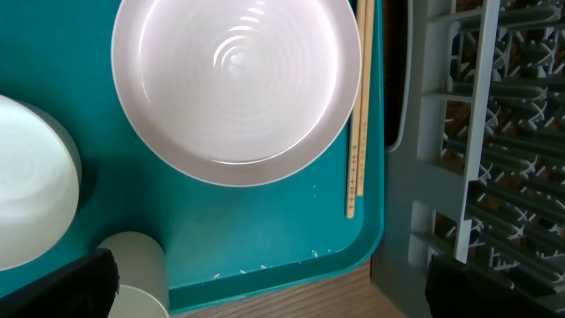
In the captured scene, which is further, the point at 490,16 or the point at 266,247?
the point at 266,247

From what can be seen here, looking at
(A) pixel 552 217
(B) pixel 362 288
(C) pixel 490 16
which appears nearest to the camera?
(C) pixel 490 16

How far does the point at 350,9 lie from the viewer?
0.804 feet

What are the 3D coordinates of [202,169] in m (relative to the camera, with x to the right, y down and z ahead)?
(-0.064, 0.008, 0.257)

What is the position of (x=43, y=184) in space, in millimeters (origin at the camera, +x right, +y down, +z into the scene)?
(-181, 19, 239)

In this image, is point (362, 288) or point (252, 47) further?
point (362, 288)

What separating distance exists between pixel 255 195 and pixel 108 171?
12.2 centimetres

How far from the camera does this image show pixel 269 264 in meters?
0.314

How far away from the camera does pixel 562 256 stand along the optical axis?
1.260ft

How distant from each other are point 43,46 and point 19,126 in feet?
0.197

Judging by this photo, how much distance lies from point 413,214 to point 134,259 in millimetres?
222

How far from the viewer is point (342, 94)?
272 mm

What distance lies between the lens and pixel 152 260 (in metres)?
0.240

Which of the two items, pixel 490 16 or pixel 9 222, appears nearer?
pixel 490 16

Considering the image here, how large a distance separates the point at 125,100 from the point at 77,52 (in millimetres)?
51

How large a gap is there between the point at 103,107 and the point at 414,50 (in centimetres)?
24.1

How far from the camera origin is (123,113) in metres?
0.244

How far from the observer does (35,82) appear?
0.223 meters

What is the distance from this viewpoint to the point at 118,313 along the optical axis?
20.0cm

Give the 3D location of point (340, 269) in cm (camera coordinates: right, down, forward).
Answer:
(5.6, 10.8, 32.0)

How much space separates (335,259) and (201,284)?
0.131 metres

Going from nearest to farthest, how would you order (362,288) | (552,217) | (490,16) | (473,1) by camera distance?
(490,16) < (473,1) < (552,217) < (362,288)

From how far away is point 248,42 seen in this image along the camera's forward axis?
0.252m
